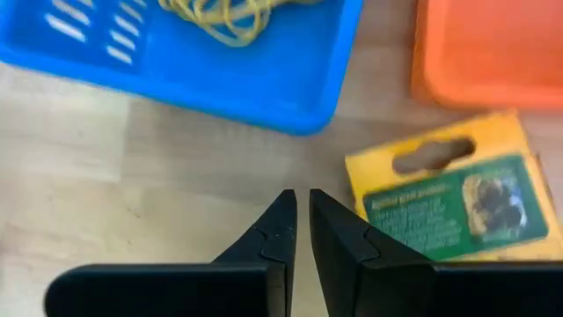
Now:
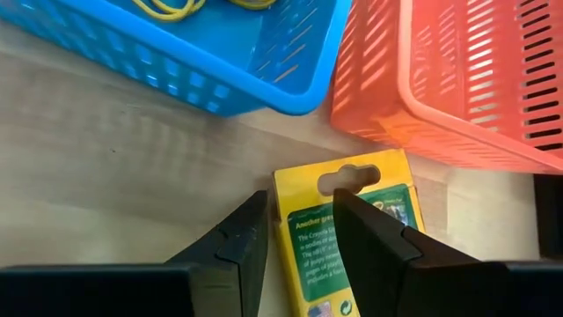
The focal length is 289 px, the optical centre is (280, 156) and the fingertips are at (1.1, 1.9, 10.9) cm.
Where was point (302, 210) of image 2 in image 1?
[376, 192]
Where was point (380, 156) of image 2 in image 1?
[475, 124]
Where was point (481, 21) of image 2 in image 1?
out of view
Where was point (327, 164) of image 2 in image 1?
[404, 142]
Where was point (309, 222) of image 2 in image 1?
[385, 201]
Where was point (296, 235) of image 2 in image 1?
[372, 215]
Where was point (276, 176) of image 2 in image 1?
[346, 161]
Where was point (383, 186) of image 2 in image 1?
[481, 158]
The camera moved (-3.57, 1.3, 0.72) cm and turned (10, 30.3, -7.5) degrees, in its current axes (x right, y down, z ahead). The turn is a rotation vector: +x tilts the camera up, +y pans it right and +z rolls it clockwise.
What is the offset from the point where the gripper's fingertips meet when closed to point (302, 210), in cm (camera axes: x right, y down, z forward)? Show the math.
Match in image 1: (376, 192)
Lens distortion: small
Corrected for the turn = (376, 192) rotated by (-10, -30.3, 7.5) degrees = (211, 247)
Disparity in x = 211 - 302 = -91 px
Pixels from centre = 211 - 280 = -69 px
Depth = (focal length * move right - pixels from centre * move ahead) / disparity = (289 * (-3.57) - (-69) * 0.72) / (-91) = (-1031.73 - (-49.68)) / (-91) = -982.05 / (-91) = 10.8 cm
Right of the camera = (x - centre x) * depth / focal length = (302 - 280) * 10.8 / 289 = 0.8 cm
Down from the camera = (y - centre y) * depth / focal length = (210 - 156) * 10.8 / 289 = 2.0 cm
Offset = (right, down, depth) - fingertips = (0.8, 2.0, 10.8) - (1.1, 1.9, 10.9) = (-0.3, 0.1, -0.1) cm
Is that point where the fingertips would close? yes
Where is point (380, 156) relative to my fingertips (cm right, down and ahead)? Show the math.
Match in image 1: (475, 124)
Lens distortion: small
Corrected for the turn = (475, 124) rotated by (-10, -30.3, 7.5) degrees = (298, 189)
Disparity in x = 298 - 380 = -82 px
Pixels from centre = 298 - 280 = 18 px
Depth = (focal length * move right - pixels from centre * move ahead) / disparity = (289 * (-3.57) - 18 * 0.72) / (-82) = (-1031.73 - 12.96) / (-82) = -1044.69 / (-82) = 12.7 cm
Right of the camera = (x - centre x) * depth / focal length = (380 - 280) * 12.7 / 289 = 4.4 cm
Down from the camera = (y - centre y) * depth / focal length = (156 - 156) * 12.7 / 289 = 0.0 cm
Offset = (right, down, depth) - fingertips = (4.4, 0.0, 12.7) - (1.1, 1.9, 10.9) = (3.3, -1.9, 1.8) cm
Is that point where the fingertips would close? no
